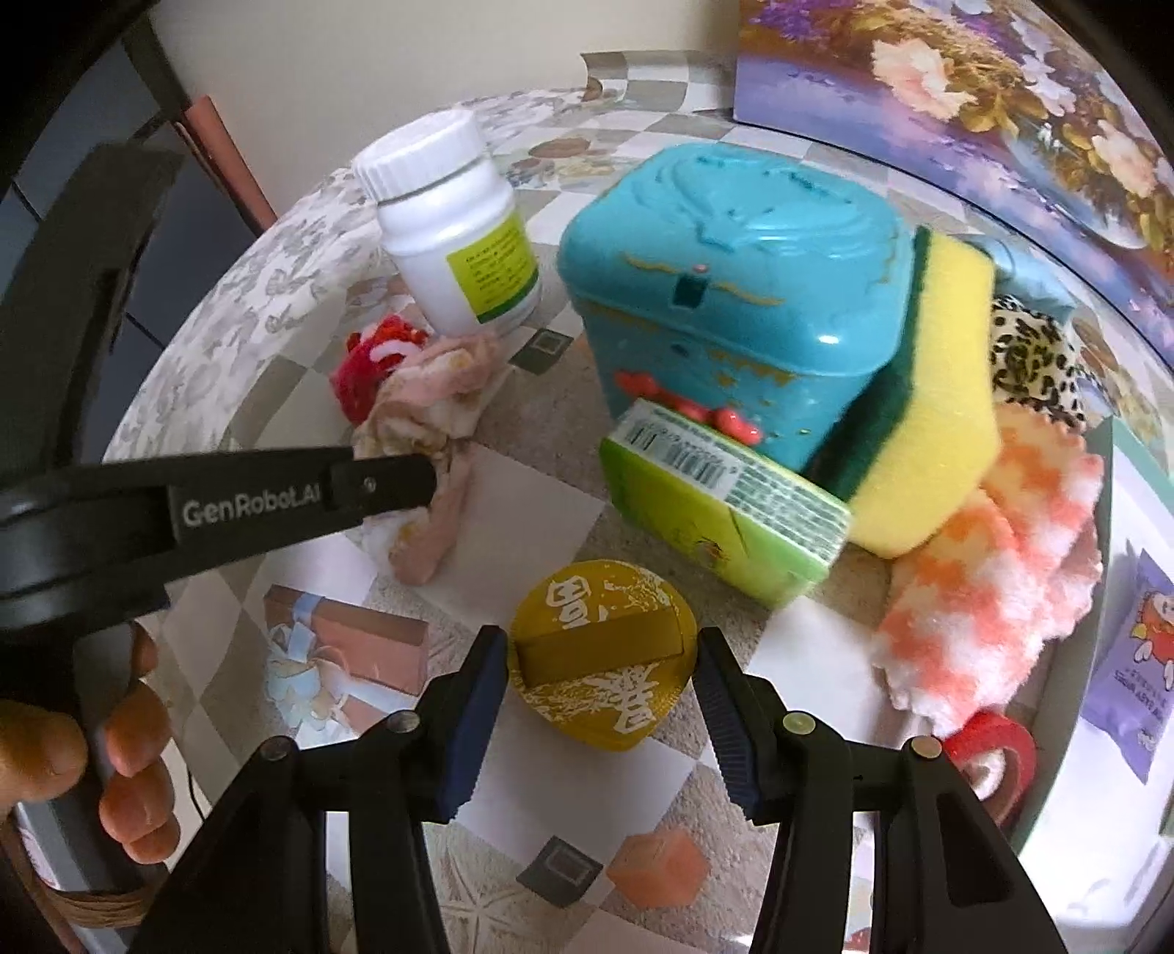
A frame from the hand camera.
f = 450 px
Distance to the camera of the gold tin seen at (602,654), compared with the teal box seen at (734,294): farther.
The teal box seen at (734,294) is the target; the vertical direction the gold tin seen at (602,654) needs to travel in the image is up.
